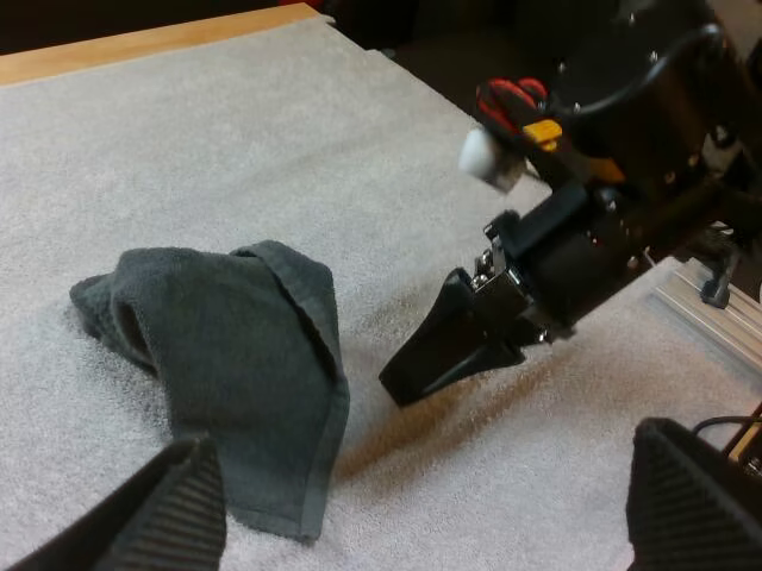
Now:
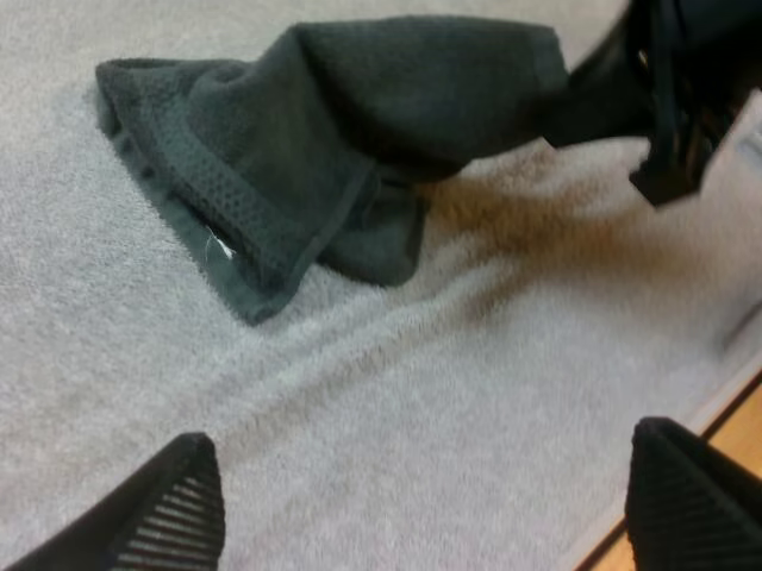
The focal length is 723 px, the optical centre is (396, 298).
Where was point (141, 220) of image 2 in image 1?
[111, 415]
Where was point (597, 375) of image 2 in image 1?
[527, 518]
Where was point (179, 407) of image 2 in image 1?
out of view
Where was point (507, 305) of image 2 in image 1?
[441, 459]
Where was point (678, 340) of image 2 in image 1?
[600, 479]
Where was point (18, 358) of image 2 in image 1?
[3, 547]
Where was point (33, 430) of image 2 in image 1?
out of view
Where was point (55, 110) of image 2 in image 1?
[40, 326]
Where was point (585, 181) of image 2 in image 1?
hidden
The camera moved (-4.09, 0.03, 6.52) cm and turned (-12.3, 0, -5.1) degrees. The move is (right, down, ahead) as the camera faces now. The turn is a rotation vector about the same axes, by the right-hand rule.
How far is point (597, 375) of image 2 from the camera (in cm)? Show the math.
Match in image 1: (527, 518)
Lens distortion: small
Without the rotation = (527, 518) rotated by (12.3, 0, 5.1) degrees = (509, 367)
Disparity in x = 509 − 597 = -88 px
Pixels from centre = 509 − 396 = 113 px
Depth = (focal length × move right − pixels from centre × move ahead) ÷ disparity = (723 × (-4.09) − 113 × 6.52) ÷ (-88) = (-2957.07 − 736.76) ÷ (-88) = -3693.83 ÷ (-88) = 42.0 cm
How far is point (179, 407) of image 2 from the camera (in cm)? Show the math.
Match in image 1: out of view, so can't triangulate
Estimated depth ≈ 34.7 cm
